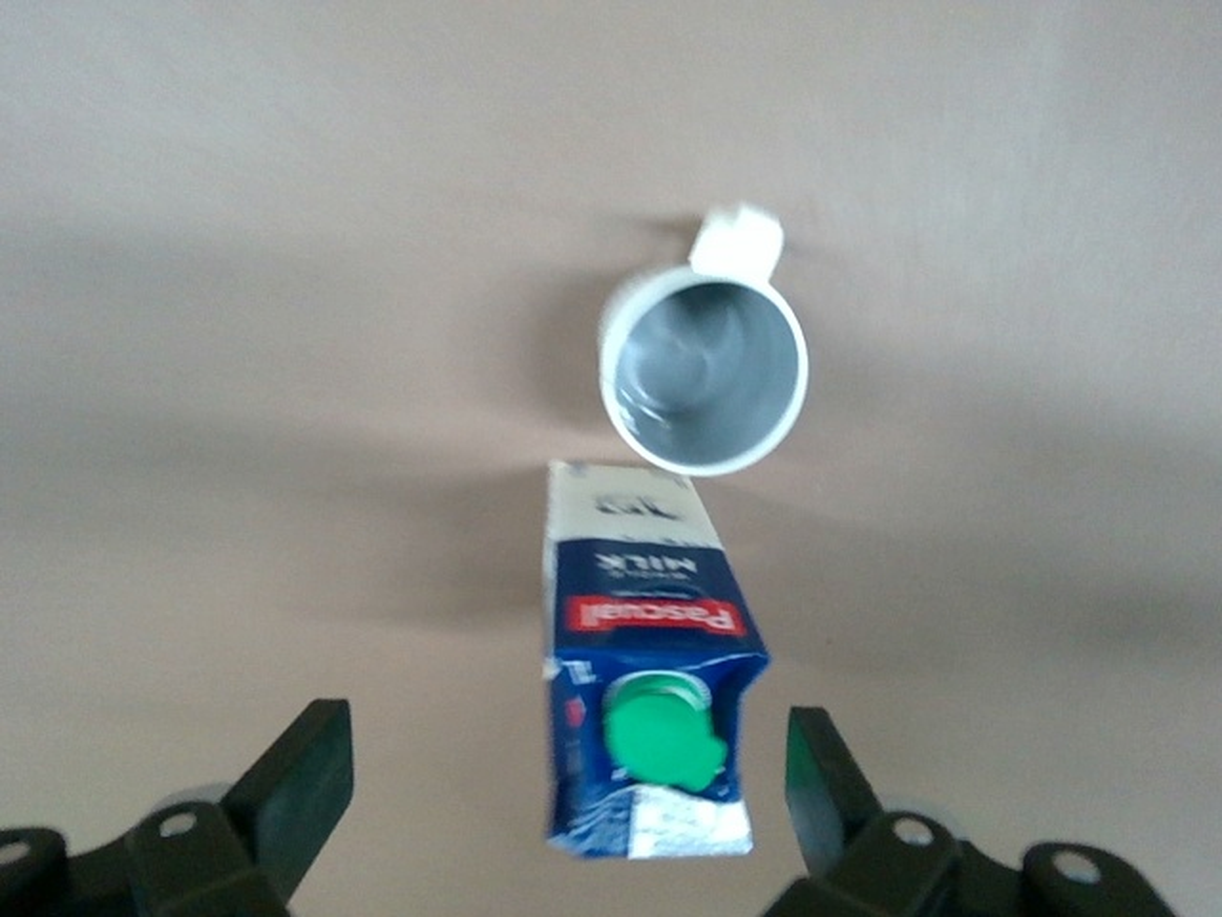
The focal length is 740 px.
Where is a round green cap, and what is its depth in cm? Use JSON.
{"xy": [655, 717], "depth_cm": 22.3}
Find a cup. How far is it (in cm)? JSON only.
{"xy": [701, 344], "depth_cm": 39.0}
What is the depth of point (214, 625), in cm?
42.2
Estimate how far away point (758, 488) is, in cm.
41.8
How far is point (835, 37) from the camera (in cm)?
34.9
